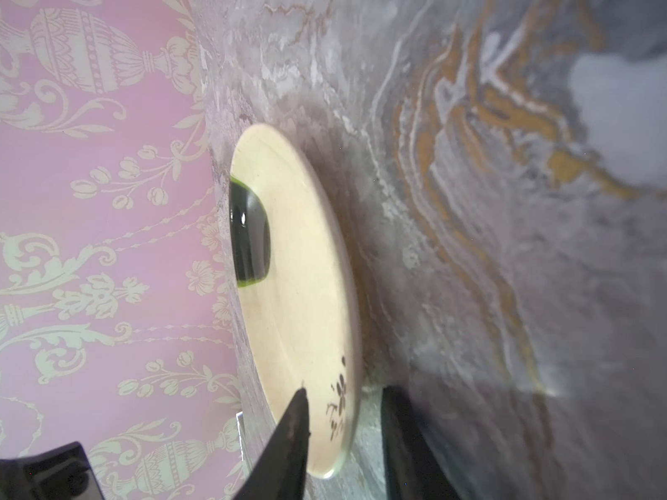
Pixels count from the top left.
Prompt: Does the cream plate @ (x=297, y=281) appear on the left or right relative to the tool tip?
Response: left

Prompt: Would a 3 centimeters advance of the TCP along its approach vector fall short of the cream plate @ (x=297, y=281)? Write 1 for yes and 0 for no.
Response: 1

